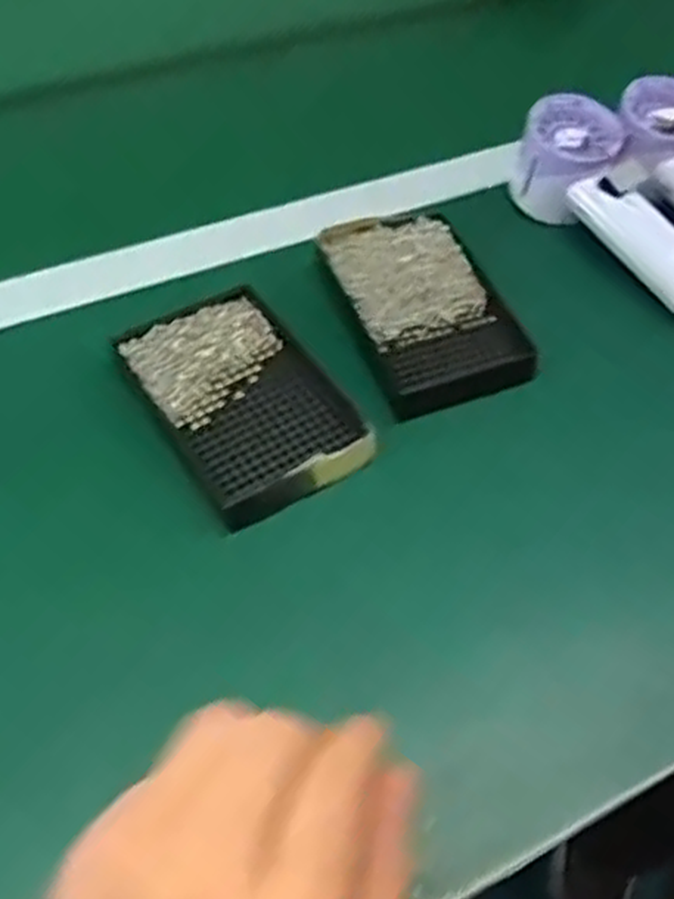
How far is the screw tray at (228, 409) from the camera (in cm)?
49.8
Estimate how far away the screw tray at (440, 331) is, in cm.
55.2
